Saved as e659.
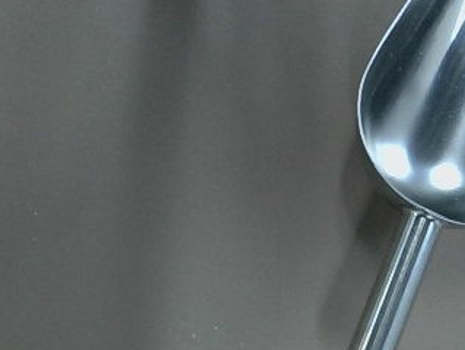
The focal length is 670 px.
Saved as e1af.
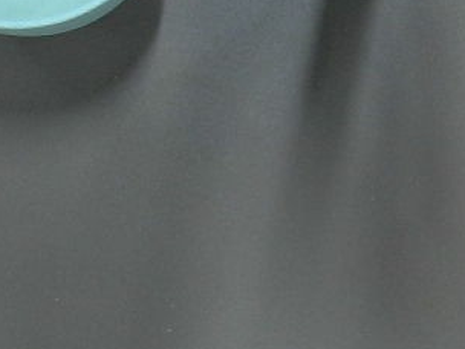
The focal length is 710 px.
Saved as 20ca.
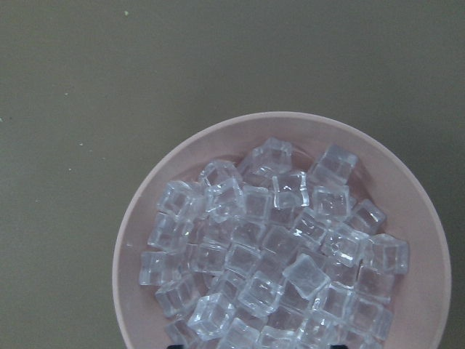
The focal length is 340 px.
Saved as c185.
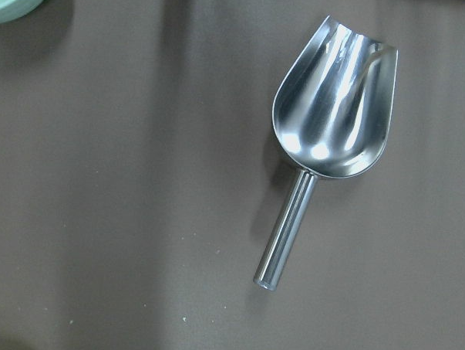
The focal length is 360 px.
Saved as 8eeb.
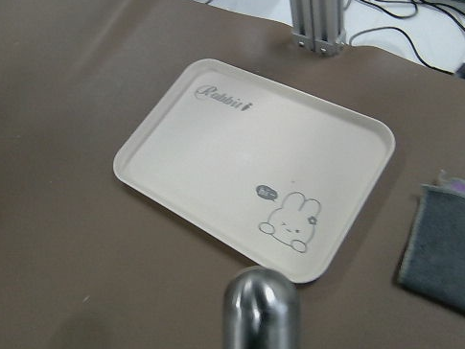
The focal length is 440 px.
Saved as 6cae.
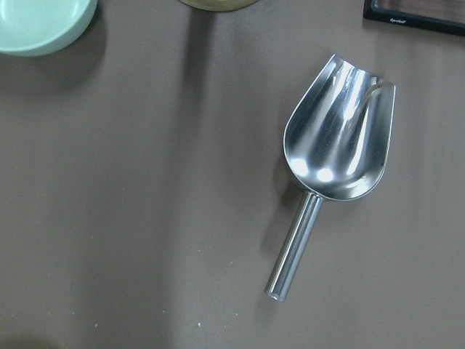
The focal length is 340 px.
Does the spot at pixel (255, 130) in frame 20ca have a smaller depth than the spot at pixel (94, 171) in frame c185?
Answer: yes
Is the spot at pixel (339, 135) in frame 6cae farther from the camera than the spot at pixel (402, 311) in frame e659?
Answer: yes
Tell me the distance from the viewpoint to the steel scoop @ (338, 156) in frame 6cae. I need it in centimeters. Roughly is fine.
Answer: 31 centimetres
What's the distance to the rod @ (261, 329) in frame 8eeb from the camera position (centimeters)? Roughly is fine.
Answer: 11 centimetres
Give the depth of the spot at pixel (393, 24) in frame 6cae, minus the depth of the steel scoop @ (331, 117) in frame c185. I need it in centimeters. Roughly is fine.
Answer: 5 centimetres
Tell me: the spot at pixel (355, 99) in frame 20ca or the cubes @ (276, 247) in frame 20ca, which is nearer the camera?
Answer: the cubes @ (276, 247) in frame 20ca
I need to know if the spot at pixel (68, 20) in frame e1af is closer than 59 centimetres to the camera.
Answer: yes
